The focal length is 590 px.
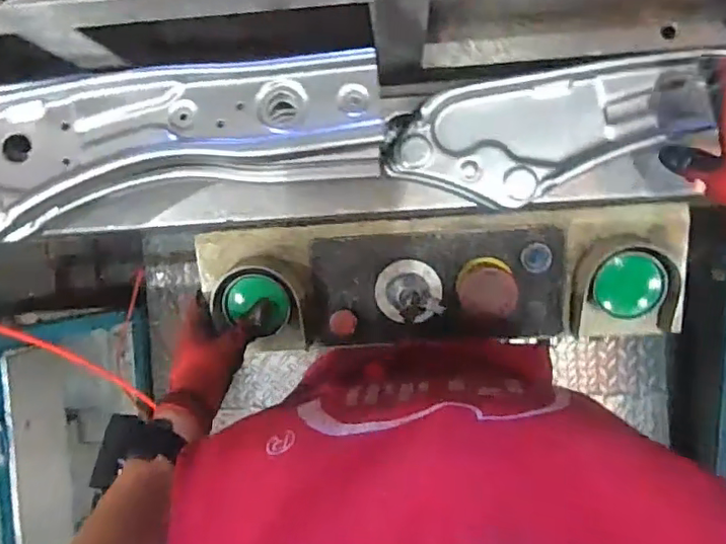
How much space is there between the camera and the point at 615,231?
591mm

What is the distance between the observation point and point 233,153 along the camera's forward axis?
0.48m

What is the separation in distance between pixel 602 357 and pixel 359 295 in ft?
3.05

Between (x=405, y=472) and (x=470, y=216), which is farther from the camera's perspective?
(x=470, y=216)

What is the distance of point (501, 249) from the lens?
23.27 inches

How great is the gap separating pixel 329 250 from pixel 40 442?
0.74m

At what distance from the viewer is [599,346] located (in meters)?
1.36

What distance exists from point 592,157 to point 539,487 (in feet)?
1.23

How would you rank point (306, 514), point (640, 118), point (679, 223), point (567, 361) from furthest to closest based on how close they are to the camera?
point (567, 361)
point (679, 223)
point (640, 118)
point (306, 514)

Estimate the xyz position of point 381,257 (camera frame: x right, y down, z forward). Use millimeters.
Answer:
(19, -15, 604)

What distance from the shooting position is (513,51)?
542 millimetres

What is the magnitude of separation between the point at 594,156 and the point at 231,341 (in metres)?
0.37

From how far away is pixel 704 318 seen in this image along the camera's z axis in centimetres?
140.3

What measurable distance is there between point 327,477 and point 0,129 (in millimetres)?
418

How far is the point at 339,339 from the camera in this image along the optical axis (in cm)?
62.2

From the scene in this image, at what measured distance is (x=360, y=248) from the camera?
0.61 m

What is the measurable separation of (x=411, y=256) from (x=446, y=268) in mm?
38

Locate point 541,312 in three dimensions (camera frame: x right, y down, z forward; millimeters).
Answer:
(185, 42, 610)

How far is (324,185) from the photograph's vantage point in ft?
1.90

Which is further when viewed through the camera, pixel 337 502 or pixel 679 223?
pixel 679 223

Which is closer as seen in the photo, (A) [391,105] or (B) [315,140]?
(B) [315,140]

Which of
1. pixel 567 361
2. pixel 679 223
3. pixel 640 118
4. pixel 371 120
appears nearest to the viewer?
pixel 371 120

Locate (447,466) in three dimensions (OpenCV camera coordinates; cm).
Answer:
(3.6, 8.2, 24.9)
